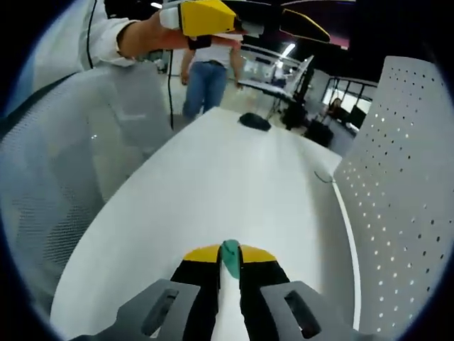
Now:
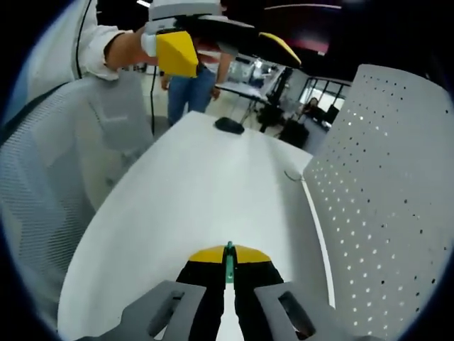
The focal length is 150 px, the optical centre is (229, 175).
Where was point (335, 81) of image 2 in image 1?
[356, 81]
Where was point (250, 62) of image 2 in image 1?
[270, 62]
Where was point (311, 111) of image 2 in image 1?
[334, 112]
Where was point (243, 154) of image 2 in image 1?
[271, 151]
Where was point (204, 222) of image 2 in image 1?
[225, 226]
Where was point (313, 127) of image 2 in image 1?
[338, 129]
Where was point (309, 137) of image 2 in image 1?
[334, 139]
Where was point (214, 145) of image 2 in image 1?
[239, 141]
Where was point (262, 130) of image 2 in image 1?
[288, 129]
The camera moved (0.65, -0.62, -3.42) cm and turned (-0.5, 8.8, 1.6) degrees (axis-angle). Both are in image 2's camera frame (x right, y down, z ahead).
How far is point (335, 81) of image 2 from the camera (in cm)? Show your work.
Same point in image 1: (356, 81)
Lens distortion: too large to triangulate
Estimated depth ~ 331.8 cm
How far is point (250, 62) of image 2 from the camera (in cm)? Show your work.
Same point in image 1: (270, 62)
Lens distortion: too large to triangulate
Estimated depth ~ 420.9 cm
